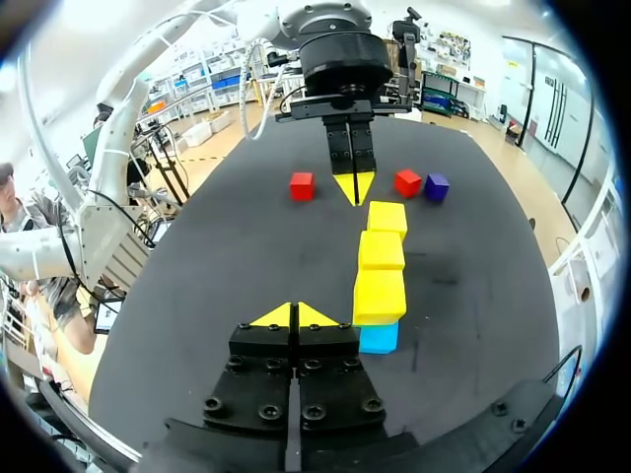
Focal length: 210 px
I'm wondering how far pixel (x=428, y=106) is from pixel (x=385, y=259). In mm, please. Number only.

3933

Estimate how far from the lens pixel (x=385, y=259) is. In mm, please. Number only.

131

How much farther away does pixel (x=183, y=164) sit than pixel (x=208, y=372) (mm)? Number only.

2074

